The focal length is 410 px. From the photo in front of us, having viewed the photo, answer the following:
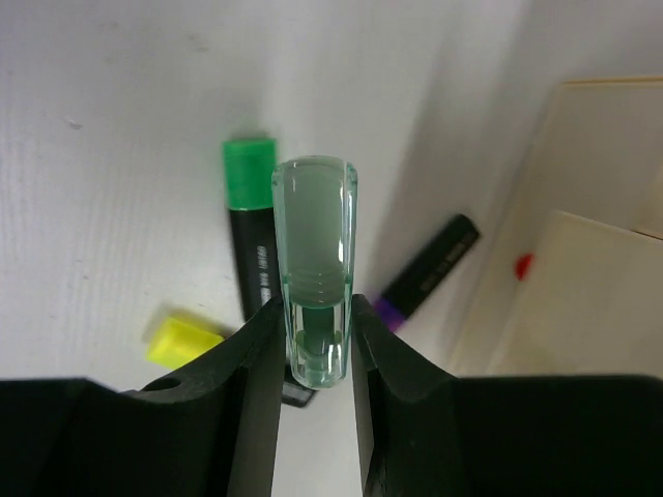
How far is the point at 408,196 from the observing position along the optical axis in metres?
0.245

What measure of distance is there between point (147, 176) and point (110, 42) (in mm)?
57

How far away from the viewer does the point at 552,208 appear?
242mm

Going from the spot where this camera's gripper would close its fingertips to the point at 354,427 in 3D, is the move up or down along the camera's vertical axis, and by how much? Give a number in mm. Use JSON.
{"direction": "down", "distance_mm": 109}

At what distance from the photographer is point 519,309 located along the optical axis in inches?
7.37

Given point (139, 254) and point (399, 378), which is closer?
point (399, 378)

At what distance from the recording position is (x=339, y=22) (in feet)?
0.648

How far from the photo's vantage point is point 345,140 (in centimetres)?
21.9

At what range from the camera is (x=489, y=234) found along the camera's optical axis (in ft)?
0.908

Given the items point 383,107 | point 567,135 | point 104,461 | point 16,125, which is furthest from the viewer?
point 567,135

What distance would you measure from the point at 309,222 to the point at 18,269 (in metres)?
0.151

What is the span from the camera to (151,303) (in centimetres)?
21.3

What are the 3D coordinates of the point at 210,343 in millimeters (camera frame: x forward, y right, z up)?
(220, -66, -49)

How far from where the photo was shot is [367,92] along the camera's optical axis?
214mm

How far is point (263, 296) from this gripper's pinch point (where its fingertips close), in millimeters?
76

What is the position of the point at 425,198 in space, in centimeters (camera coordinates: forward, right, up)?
(24.9, 5.6, 3.2)

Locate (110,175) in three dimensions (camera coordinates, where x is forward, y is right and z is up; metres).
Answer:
(0.186, -0.102, 0.035)

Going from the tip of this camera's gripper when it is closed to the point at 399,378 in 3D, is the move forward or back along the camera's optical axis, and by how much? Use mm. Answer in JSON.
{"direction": "back", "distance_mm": 74}

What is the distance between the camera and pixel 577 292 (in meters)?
0.164

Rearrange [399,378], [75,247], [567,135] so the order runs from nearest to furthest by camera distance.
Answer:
[399,378] → [75,247] → [567,135]

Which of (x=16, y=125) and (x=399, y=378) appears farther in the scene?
(x=16, y=125)

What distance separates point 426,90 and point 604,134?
99 millimetres

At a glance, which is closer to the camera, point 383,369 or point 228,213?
point 383,369

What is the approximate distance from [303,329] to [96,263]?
0.399 ft

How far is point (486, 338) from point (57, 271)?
253mm

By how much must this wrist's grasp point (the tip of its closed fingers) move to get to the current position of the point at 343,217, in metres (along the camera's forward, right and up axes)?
(-0.023, 0.008, 0.030)

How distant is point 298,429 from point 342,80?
22.2cm
